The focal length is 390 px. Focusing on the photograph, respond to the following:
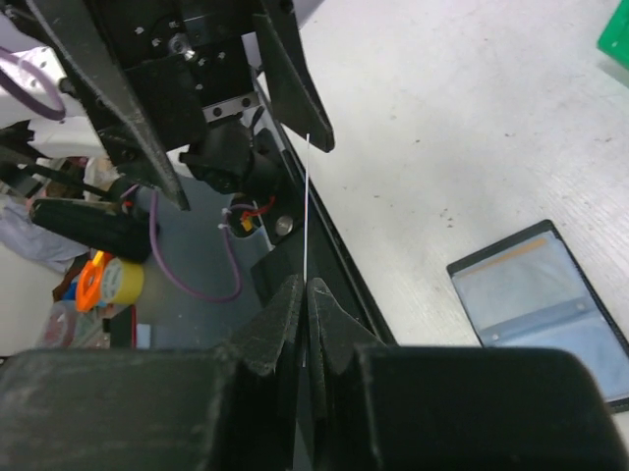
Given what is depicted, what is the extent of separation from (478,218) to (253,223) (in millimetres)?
324

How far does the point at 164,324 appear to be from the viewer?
0.67 meters

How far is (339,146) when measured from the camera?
528mm

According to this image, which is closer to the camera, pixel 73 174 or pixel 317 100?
pixel 317 100

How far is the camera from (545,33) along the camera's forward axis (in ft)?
1.29

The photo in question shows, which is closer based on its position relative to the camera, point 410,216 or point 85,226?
point 410,216

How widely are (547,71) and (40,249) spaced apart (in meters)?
2.79

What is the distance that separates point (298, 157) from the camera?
574mm

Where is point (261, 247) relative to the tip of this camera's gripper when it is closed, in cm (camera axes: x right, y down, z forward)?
(-7.1, 0.1, 42.1)

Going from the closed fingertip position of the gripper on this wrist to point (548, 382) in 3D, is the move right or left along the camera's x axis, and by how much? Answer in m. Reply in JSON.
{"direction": "right", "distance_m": 0.023}

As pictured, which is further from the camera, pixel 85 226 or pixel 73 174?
pixel 73 174

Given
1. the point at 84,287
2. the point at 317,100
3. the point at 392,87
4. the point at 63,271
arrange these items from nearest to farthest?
the point at 317,100, the point at 392,87, the point at 84,287, the point at 63,271

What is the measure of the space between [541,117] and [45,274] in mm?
2848

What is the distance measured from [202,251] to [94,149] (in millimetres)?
236

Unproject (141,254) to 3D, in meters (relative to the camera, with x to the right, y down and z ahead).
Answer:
(-0.336, 0.040, 0.756)

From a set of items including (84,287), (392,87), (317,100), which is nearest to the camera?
(317,100)

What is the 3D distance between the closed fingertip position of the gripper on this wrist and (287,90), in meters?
0.11

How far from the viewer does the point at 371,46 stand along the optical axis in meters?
0.54

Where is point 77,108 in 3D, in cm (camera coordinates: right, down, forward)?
(-21.7, -11.6, 35.3)

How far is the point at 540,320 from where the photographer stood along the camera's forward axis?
1.066ft

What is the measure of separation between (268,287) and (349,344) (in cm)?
46.7

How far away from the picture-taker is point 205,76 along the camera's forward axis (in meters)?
0.23

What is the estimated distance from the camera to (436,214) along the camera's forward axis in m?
0.42

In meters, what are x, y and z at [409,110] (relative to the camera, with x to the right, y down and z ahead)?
(0.118, -0.151, 0.471)

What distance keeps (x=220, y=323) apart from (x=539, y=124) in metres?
0.48

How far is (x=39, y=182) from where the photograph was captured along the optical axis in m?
0.76

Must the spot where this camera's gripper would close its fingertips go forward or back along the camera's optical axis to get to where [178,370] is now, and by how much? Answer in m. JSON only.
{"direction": "back", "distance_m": 0.117}
